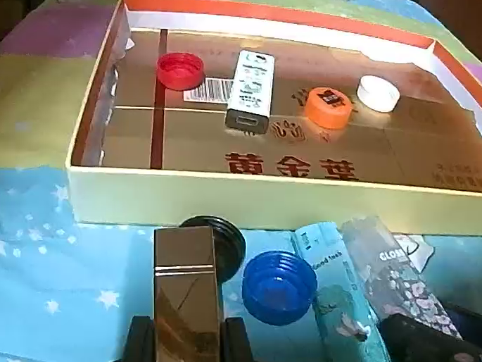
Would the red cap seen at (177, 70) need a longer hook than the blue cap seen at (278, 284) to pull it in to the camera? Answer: yes
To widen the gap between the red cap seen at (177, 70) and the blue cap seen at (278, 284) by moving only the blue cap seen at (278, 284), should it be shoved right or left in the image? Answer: right
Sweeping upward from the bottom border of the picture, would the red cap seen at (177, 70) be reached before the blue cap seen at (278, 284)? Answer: no
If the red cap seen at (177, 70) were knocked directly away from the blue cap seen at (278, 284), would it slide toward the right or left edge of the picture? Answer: left
